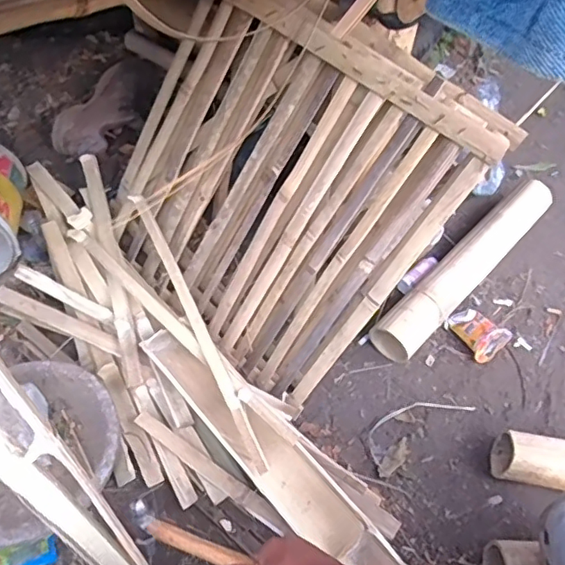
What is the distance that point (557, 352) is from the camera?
966 millimetres

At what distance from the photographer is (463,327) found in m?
0.960

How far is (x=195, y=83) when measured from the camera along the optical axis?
2.865 ft

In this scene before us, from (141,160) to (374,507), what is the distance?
67.9cm

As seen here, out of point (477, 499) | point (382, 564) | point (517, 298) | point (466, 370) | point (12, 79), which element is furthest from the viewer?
point (12, 79)

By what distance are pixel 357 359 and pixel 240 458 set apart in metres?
0.286

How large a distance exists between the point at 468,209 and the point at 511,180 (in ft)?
0.535

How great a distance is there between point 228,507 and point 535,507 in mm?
441

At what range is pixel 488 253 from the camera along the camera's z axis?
1.009 metres

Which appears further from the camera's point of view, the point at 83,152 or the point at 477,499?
the point at 83,152

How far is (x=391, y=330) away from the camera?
0.894 metres

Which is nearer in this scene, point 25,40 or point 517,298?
point 517,298

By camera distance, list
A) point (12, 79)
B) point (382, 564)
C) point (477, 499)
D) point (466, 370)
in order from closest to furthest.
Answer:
point (382, 564) < point (477, 499) < point (466, 370) < point (12, 79)

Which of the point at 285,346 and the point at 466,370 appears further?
the point at 466,370

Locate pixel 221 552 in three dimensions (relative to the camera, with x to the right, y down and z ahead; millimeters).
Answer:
(-65, 285, 588)

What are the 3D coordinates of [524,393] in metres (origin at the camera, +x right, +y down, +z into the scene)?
(0.400, 0.183, 0.923)

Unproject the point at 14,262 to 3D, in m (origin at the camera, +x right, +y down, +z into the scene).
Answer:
(-0.468, -0.035, 0.973)

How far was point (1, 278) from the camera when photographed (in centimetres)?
98.2

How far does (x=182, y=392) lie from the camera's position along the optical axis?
794 mm

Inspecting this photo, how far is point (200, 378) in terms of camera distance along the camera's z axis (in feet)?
2.737

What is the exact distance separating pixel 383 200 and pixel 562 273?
1.743 ft

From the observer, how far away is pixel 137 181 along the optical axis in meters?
0.971

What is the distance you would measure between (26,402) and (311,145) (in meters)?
0.526
